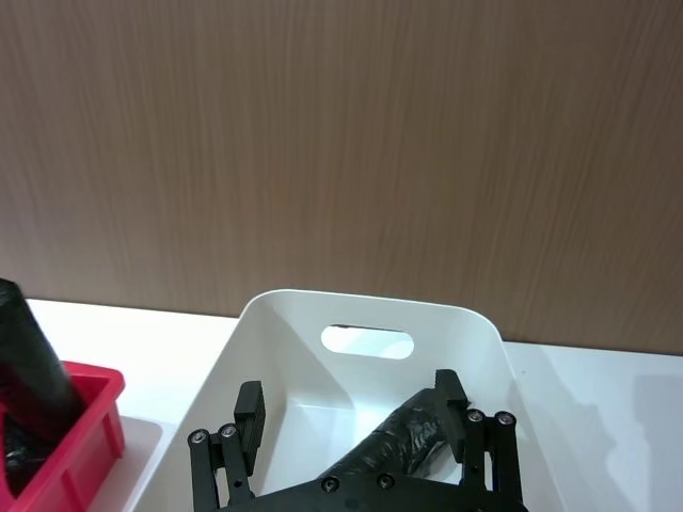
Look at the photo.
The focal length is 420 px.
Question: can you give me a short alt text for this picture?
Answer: A black robot gripper reaches over a white bin holding a dark plastic-looking bundle, with a red container off to the left.

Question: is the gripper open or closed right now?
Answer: The gripper is open, with a wide gap between its two fingers.

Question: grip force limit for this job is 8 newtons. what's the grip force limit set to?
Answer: The grip force limit is 8 newtons.

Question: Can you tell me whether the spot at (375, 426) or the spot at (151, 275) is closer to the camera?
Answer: the spot at (375, 426)

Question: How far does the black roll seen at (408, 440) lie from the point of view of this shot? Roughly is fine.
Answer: 31 centimetres

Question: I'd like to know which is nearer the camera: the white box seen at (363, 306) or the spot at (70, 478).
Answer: the spot at (70, 478)

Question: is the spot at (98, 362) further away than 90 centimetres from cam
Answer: no

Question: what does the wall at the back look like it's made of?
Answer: It looks like wood or a wood-grain panel.

